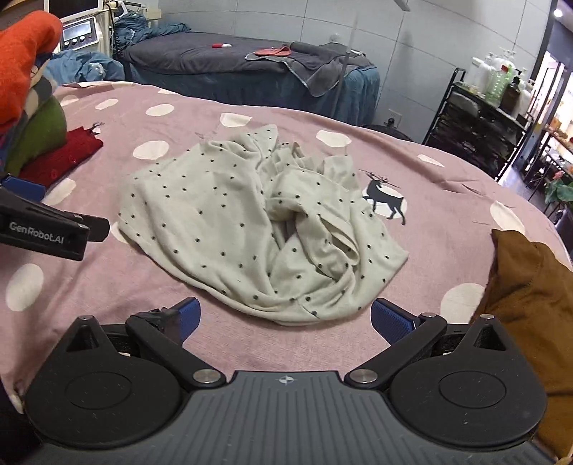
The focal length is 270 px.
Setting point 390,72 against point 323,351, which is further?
point 390,72

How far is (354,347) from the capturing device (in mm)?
213

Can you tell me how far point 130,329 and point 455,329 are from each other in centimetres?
11.1

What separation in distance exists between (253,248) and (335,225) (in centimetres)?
8.3

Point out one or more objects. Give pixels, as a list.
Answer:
- brown garment (530, 308)

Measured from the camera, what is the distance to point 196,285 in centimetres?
23.9

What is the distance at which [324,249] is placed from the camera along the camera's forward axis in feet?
0.818

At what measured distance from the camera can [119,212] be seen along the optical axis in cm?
28.2

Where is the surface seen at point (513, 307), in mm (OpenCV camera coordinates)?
(204, 65, 172)

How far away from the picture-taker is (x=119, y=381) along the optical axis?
0.046 meters

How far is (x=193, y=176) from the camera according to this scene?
32.6 centimetres

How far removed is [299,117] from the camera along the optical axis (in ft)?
1.745

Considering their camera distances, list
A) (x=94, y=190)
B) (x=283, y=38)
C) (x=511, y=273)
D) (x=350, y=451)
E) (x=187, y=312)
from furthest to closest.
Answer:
(x=283, y=38) > (x=94, y=190) > (x=511, y=273) > (x=187, y=312) > (x=350, y=451)

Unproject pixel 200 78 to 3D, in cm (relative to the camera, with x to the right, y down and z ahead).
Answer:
(-39.7, -71.0, 100.0)

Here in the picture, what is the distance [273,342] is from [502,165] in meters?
1.052

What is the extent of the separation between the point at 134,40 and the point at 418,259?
78.80 inches

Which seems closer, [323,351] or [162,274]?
[323,351]

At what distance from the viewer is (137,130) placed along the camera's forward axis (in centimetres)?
45.7
